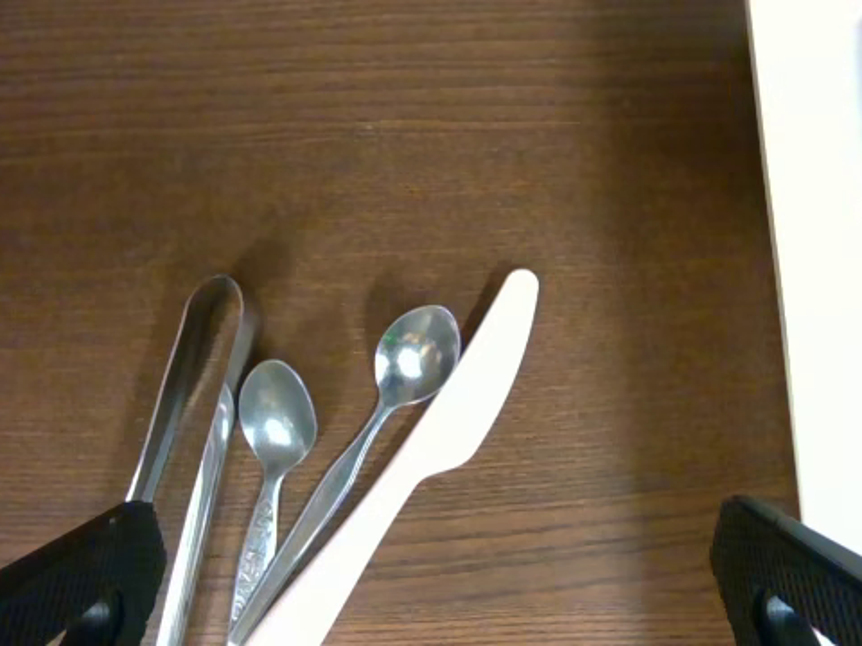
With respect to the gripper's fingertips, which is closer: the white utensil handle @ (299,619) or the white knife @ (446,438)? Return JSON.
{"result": "white knife"}

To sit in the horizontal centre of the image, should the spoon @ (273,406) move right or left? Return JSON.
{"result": "right"}

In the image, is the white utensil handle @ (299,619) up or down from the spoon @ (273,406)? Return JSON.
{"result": "down"}

